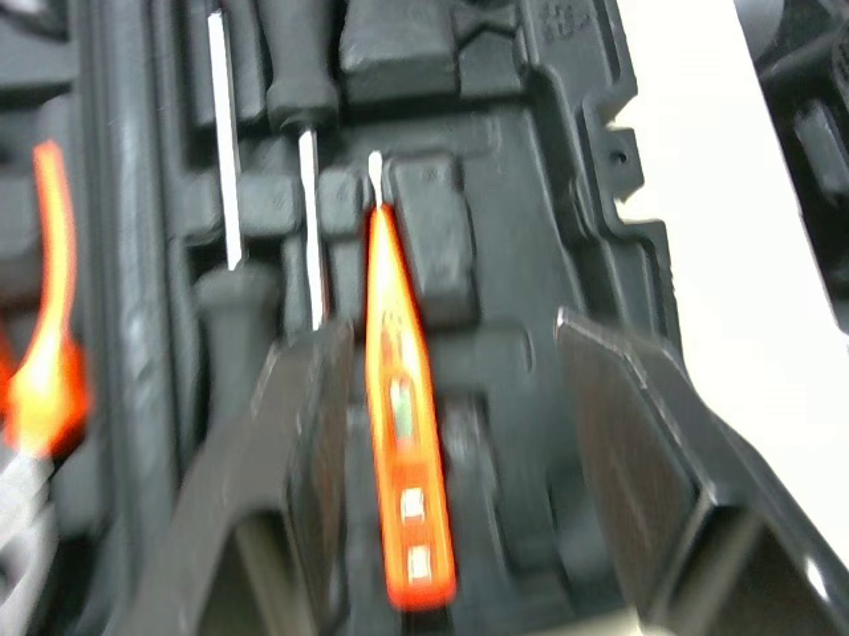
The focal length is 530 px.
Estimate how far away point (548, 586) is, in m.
0.141
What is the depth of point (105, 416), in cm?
13.7
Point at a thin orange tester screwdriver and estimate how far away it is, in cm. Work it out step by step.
Location: (405, 436)
Edge pixels: (378, 152), (423, 608)
Span in pixels = sqrt((423 - 378)^2 + (608 - 152)^2) = 458 px
True span ≈ 13.1 cm
Distance from the camera = focal length * true span / span in pixels = 530 * 13.1 / 458 = 15.2 cm
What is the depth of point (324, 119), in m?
0.160
